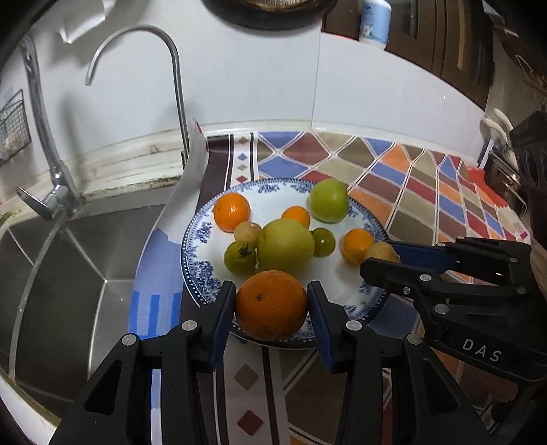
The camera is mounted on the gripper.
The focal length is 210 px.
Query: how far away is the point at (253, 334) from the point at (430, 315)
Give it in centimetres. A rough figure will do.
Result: ~9 centimetres.
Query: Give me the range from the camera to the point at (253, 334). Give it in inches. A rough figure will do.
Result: ~4 inches.
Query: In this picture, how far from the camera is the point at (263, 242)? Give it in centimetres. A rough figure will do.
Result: ~17 centimetres.
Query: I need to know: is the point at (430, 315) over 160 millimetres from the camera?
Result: No.
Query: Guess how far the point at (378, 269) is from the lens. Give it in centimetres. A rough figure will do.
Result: ~12 centimetres.
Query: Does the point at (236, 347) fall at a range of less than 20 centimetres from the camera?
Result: Yes.
